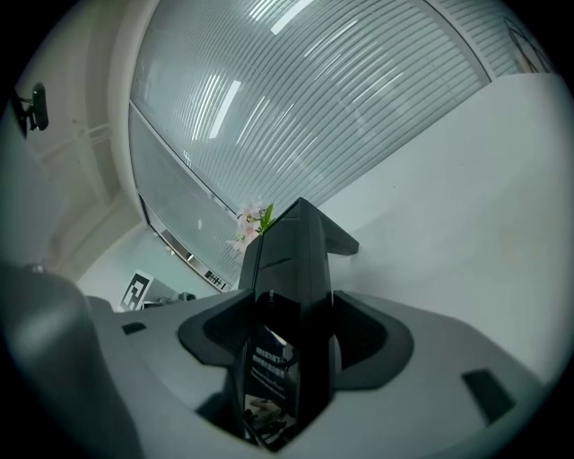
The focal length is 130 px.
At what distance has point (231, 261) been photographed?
2.990ft

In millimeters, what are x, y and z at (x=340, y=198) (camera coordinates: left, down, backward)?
(-135, -75, -346)

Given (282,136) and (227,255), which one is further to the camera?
(227,255)

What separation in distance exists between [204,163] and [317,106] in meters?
0.54

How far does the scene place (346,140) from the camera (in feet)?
1.07

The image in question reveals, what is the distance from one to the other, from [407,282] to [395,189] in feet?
0.51

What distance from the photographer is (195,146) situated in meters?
0.50

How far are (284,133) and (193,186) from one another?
1.891 feet

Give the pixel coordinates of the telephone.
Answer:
(300,260)

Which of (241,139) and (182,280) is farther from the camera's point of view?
(182,280)

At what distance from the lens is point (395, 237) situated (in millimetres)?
124

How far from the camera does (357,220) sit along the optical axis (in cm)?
21.0

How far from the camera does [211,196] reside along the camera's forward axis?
62.6cm

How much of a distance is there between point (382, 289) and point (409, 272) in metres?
0.03

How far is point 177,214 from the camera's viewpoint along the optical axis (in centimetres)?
87.4

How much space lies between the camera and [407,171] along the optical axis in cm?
17.8

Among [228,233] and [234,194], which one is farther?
[228,233]

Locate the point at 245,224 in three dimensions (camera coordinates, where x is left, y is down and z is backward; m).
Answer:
(0.116, -0.005, -0.344)
